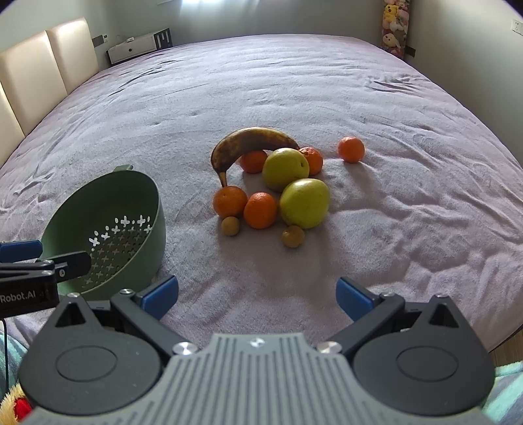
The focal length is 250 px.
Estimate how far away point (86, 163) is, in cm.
47.9
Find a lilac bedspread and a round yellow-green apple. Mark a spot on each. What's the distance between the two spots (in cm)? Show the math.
Lilac bedspread: pixel (424, 219), depth ~ 30.4 cm
Round yellow-green apple: pixel (304, 201), depth ~ 28.9 cm
Difference across the image ~ 19.3 cm
Depth difference = 30.4 - 28.9 = 1.5 cm
Distance = sqrt(difference across the image**2 + depth difference**2) = sqrt(19.3**2 + 1.5**2) = 19.4 cm
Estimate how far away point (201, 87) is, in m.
0.672
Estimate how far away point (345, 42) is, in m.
1.078
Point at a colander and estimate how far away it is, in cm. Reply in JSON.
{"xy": [113, 219], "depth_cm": 34.4}
